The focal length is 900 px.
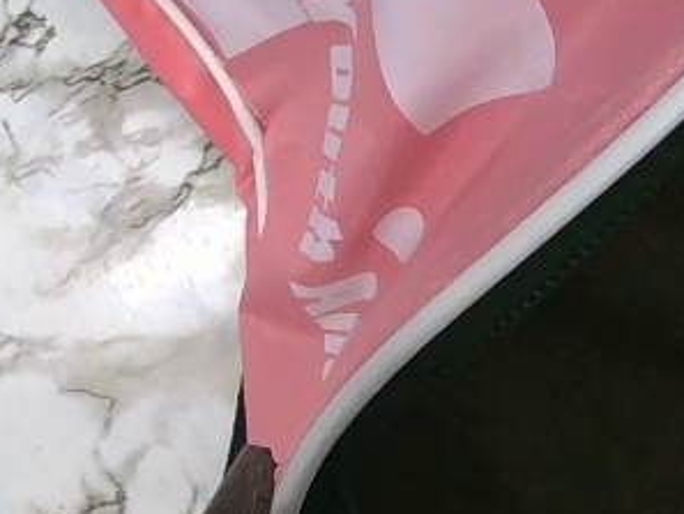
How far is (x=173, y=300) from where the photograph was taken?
9.86 inches

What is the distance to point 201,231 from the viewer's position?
24.6cm

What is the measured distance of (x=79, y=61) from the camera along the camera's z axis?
0.250 m

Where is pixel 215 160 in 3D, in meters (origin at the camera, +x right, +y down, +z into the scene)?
(-0.034, -0.025, 0.243)

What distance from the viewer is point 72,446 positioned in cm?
26.3

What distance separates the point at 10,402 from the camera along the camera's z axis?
266 millimetres

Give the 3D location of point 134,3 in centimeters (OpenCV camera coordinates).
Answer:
(-5.3, -6.4, 23.6)

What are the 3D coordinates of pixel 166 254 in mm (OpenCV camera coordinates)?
(-48, 0, 249)

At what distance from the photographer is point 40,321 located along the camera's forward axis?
26.1 cm

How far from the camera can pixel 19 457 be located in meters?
0.268

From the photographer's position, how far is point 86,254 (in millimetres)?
255

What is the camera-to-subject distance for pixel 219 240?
0.245 metres
